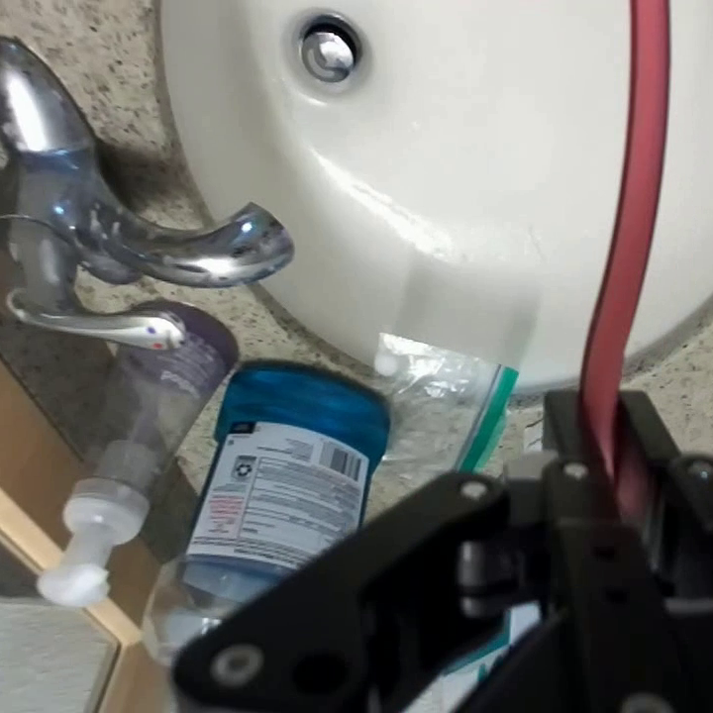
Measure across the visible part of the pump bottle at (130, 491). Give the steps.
True size ≈ 19.6 cm
Edge pixels: (95, 600), (191, 306)
Apparent size = √((191 − 95)² + (600 − 306)²) = 309 px
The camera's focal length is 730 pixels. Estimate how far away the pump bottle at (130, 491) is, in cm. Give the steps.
Depth = focal length × true size ÷ apparent size = 730 × 19.6 ÷ 309 = 46.3 cm
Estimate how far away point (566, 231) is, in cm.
54.9
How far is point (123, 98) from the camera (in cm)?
38.2
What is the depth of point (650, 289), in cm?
50.7
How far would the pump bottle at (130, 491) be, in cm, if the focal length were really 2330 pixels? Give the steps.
Depth = focal length × true size ÷ apparent size = 2330 × 19.6 ÷ 309 = 147.8 cm
